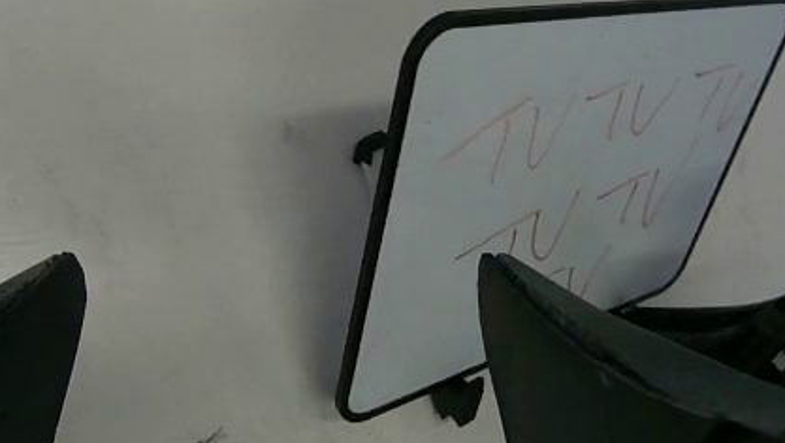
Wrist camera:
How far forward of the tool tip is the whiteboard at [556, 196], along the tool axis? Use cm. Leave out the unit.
15.6
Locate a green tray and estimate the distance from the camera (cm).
not in the image
